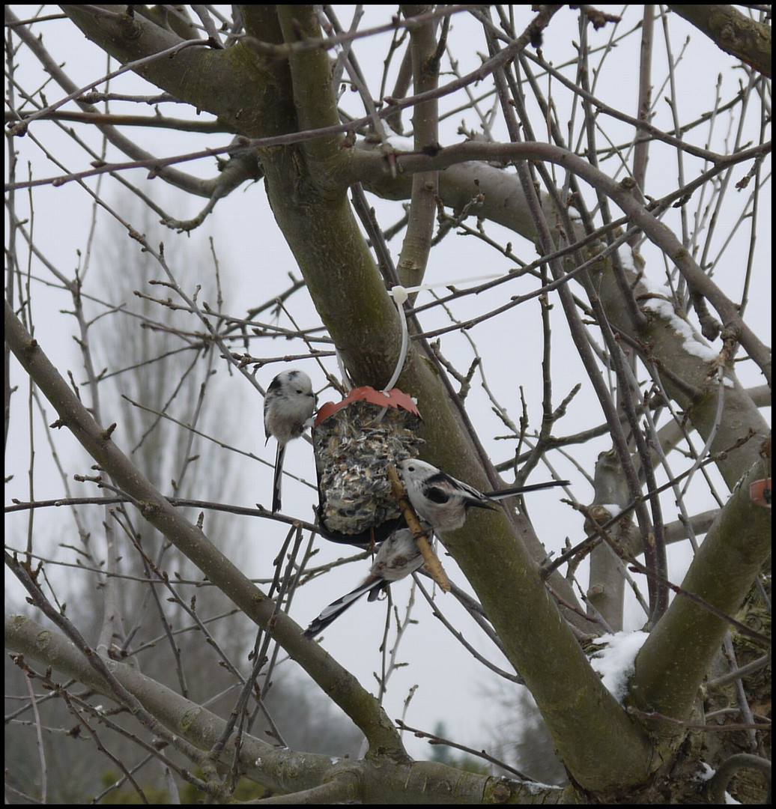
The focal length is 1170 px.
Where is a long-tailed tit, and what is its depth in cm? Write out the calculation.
Position in the image: (450, 494)
Edges: (404, 487), (566, 484)
Size in the image = sqrt((566 - 404)**2 + (487 - 484)**2) = 162 px
Real size ~ 12.8 cm
Distance = focal length * real size / size in the image = 1170 * 12.8 / 162 = 92.4 cm
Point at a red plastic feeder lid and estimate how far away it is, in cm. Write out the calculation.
Position in the image: (372, 398)
Edges: (318, 407), (411, 397)
Size in the image = sqrt((411 - 318)**2 + (407 - 397)**2) = 94 px
Real size ~ 7.8 cm
Distance = focal length * real size / size in the image = 1170 * 7.8 / 94 = 97.1 cm
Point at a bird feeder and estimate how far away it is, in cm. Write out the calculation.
Position in the image: (362, 461)
Edges: (346, 542), (375, 390)
Size in the image = sqrt((375 - 346)**2 + (542 - 390)**2) = 155 px
Real size ~ 13.3 cm
Distance = focal length * real size / size in the image = 1170 * 13.3 / 155 = 100.4 cm
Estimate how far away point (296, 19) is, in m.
0.841
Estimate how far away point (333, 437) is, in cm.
104.1
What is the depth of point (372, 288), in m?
0.985
